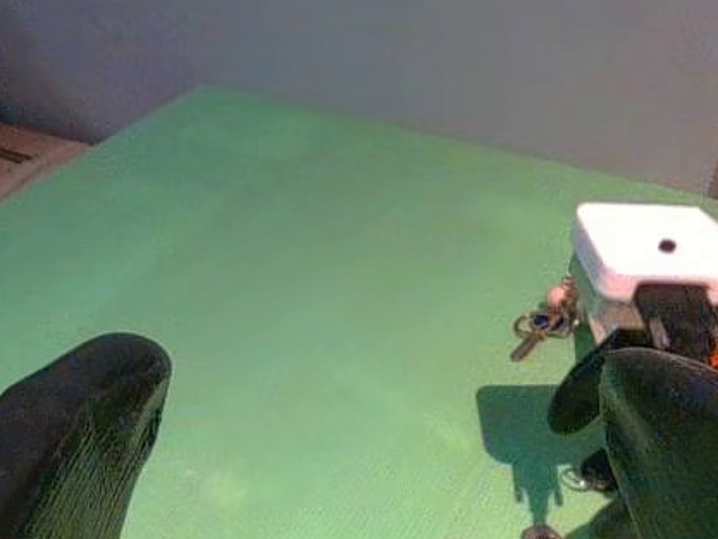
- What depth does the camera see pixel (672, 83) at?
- 19.6 inches
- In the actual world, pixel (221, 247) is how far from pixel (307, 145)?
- 5.9 inches
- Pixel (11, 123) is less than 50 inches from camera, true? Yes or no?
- Yes
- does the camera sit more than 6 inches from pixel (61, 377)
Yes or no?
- No
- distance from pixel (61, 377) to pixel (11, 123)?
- 37.6 inches
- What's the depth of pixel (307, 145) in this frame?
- 23.5 inches
